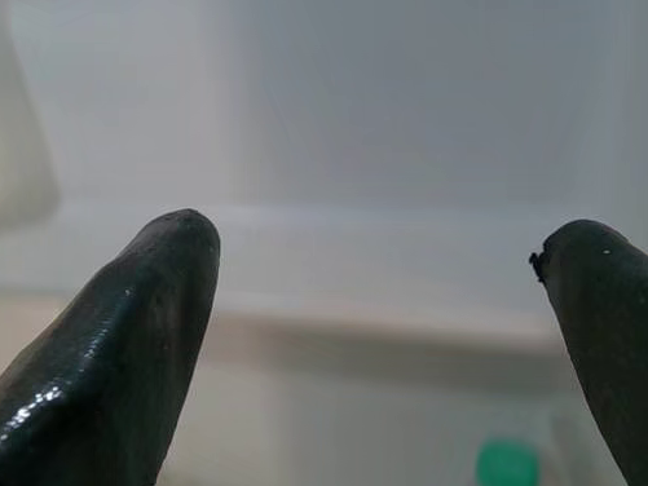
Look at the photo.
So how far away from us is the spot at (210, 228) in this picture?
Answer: 9.9 centimeters.
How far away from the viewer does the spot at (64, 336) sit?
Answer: 6.3 centimeters.
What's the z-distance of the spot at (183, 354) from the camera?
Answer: 8.1 centimeters.
